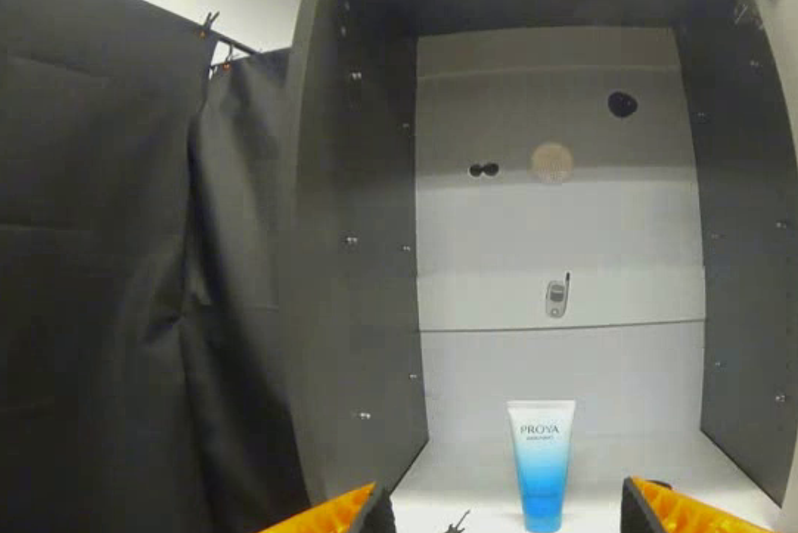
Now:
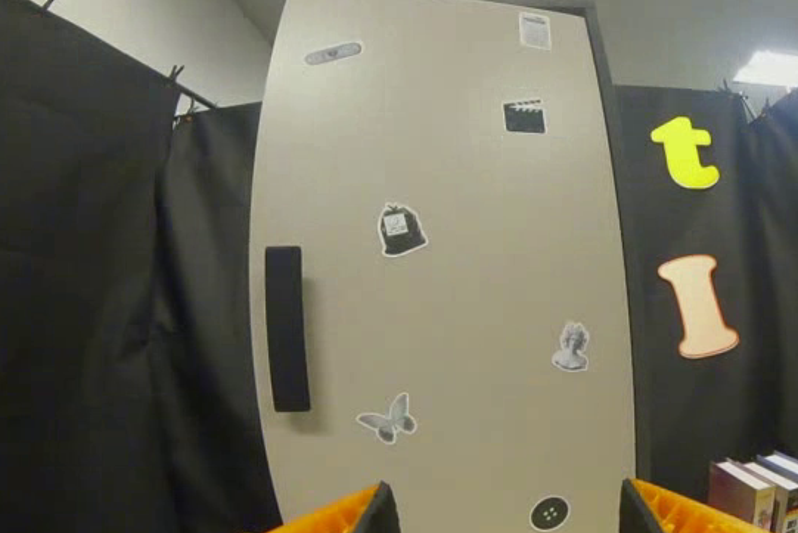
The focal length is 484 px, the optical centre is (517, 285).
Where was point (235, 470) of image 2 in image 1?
[276, 456]
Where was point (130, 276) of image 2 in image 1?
[155, 244]
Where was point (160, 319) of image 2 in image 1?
[193, 291]
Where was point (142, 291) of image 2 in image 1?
[170, 260]
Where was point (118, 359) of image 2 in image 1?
[141, 340]
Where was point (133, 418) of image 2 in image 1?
[159, 407]
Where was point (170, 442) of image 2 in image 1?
[204, 429]
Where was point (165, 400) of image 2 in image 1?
[199, 383]
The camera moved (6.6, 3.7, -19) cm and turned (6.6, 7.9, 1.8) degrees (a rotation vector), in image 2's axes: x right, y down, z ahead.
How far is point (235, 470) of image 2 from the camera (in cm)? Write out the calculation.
Same point in image 1: (276, 456)
Lens distortion: too large to triangulate
Depth ~ 97.6 cm
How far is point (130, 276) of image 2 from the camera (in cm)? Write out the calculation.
Same point in image 1: (155, 244)
Lens distortion: too large to triangulate
Depth ~ 88.0 cm
